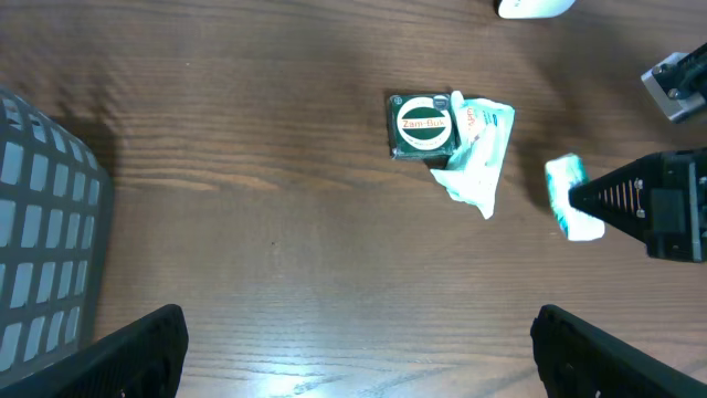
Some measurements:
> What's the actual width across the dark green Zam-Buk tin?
My estimate is 6.5cm.
